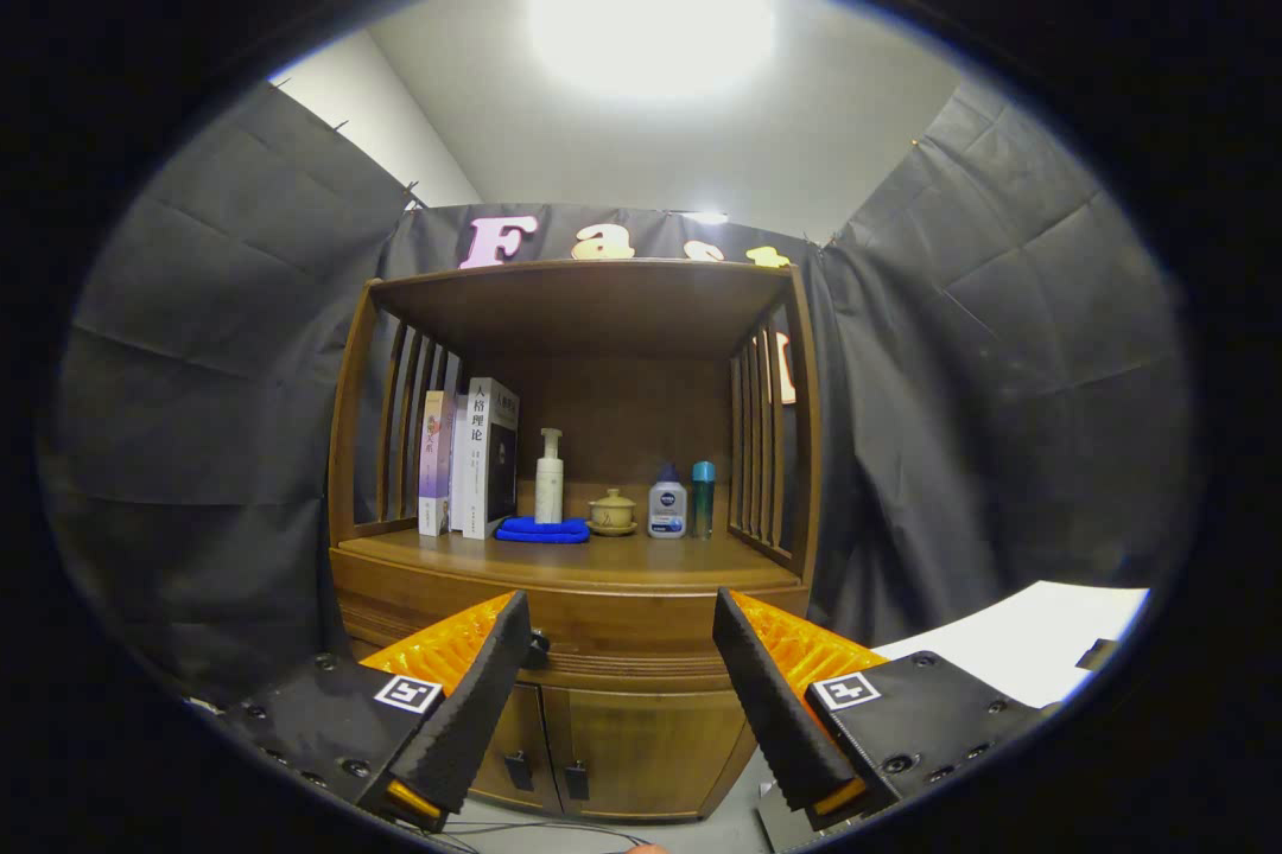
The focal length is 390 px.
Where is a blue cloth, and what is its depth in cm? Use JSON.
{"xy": [520, 529], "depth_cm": 54.6}
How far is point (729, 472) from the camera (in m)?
0.71
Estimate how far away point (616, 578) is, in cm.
38.4
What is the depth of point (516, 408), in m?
0.70
